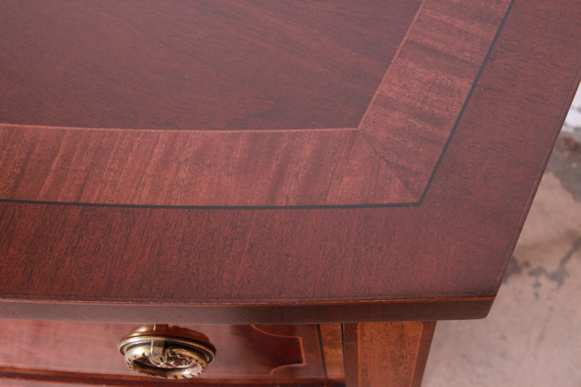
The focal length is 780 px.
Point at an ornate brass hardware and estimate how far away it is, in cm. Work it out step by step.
Position in the image: (165, 353)
Edges: (119, 346), (212, 360)
Size in the image = sqrt((212 - 119)^2 + (360 - 346)^2) = 94 px
Physical size: about 5.2 cm
Distance from the camera = focal length * physical size / size in the image = 780 * 5.2 / 94 = 43.1 cm
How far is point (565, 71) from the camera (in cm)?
40.6
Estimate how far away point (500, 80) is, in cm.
40.3
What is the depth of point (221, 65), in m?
0.423
